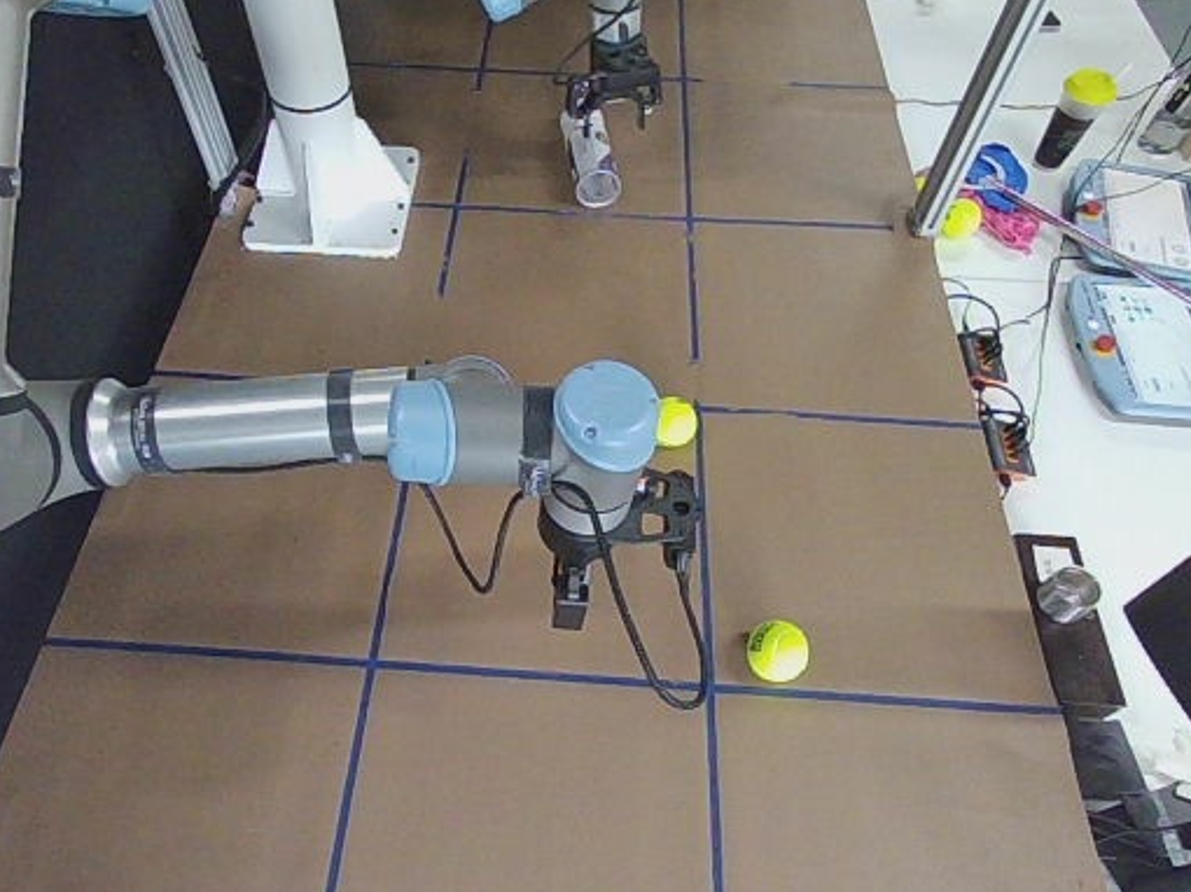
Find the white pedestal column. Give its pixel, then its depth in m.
(323, 185), 1.369 m
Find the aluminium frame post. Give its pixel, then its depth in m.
(1019, 33), 1.136 m
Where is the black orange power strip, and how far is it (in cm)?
(1010, 444), 128.1 cm
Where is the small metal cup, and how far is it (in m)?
(1068, 594), 1.081 m
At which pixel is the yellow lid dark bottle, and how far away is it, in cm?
(1082, 96), 156.8 cm
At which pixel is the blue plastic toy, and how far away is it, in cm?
(998, 164), 168.4 cm
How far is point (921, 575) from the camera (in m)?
1.087
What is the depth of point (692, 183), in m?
1.513
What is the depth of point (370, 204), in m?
1.454
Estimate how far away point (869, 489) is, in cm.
115.9
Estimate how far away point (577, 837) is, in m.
0.914
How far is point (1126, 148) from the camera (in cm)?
171.8
